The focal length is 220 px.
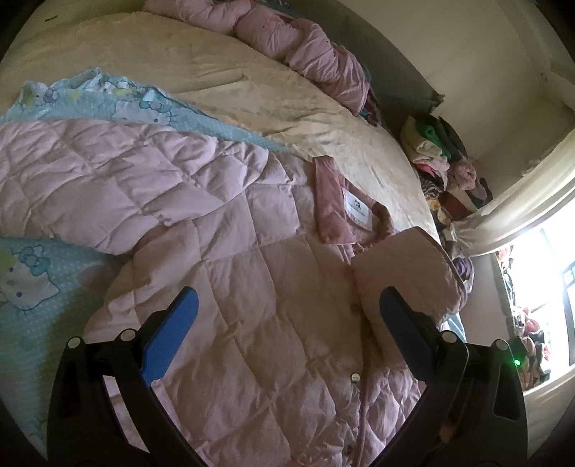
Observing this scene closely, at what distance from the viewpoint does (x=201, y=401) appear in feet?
0.393

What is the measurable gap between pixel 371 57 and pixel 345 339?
182.5 centimetres

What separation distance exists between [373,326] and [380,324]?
0.015m

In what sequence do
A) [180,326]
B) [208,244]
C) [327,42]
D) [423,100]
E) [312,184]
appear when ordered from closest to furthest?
[180,326] < [208,244] < [312,184] < [327,42] < [423,100]

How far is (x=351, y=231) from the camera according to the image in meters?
0.349

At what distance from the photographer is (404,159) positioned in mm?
1229

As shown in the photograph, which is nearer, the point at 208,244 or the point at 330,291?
the point at 208,244

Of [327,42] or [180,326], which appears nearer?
[180,326]

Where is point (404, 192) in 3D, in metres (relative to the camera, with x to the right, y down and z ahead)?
(0.494, -0.171, 0.827)

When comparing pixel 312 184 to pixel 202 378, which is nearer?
pixel 202 378

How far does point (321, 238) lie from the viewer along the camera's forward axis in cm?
30.7

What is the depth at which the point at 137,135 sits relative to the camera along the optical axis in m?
0.191

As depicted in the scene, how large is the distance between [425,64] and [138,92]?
2.148 m

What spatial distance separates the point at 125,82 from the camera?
9.28 inches

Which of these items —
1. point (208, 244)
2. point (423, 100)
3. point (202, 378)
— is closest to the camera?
point (202, 378)

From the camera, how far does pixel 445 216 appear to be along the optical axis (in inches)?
57.28

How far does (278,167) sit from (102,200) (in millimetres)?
232

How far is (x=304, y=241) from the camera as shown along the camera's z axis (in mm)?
287

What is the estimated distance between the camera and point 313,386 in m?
0.179

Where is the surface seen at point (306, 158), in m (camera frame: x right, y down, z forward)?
(0.039, -0.154, 0.435)

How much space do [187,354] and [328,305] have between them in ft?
0.572

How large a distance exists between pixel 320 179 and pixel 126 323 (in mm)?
311

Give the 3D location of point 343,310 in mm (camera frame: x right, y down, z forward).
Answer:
(72, 99, 268)
